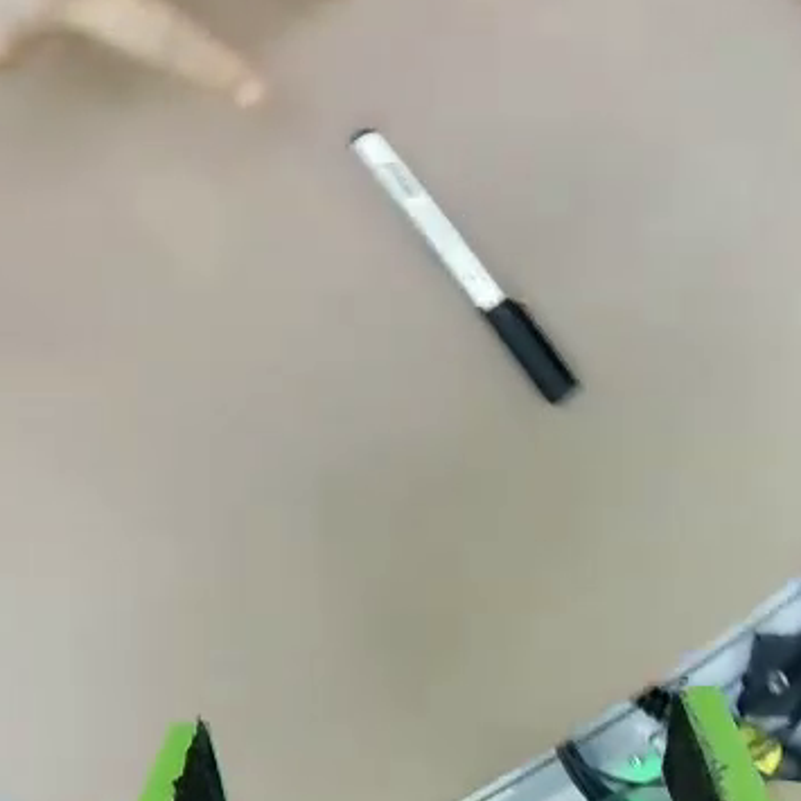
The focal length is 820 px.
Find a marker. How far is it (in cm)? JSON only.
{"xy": [513, 323], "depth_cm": 32.8}
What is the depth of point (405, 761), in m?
0.400
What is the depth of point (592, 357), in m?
0.336
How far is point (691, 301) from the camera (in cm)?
32.4
